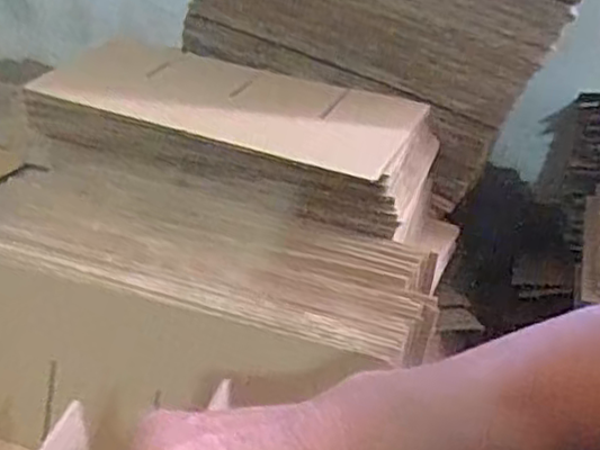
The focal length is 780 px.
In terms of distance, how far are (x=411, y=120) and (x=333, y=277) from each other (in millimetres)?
152

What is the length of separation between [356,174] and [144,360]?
0.200 m

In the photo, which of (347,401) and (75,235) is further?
(75,235)

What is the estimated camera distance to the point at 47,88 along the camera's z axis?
25.52 inches

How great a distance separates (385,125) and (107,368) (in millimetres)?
284

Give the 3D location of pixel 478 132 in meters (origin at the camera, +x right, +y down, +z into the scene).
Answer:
(0.164, -0.085, 0.705)

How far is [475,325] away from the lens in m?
0.751

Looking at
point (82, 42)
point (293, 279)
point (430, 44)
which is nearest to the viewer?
point (293, 279)

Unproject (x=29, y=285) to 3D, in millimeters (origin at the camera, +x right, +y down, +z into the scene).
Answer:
(-194, 43, 570)

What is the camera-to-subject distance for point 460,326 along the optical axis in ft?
2.434

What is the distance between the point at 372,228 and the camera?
60.3 centimetres

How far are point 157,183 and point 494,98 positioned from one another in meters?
0.307

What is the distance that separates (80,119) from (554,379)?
0.464 m

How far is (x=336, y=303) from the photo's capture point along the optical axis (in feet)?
1.771

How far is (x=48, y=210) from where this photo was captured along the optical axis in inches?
24.08

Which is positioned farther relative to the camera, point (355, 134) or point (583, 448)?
point (355, 134)

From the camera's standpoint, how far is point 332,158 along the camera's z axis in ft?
1.901

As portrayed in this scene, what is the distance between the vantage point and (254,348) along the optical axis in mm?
523

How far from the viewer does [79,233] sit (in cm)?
59.1

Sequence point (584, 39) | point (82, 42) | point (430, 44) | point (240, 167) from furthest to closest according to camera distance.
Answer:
point (82, 42)
point (584, 39)
point (430, 44)
point (240, 167)

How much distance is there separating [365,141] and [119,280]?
0.212m

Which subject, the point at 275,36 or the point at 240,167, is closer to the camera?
the point at 240,167

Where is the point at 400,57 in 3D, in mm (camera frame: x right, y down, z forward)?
(91, -152, 703)
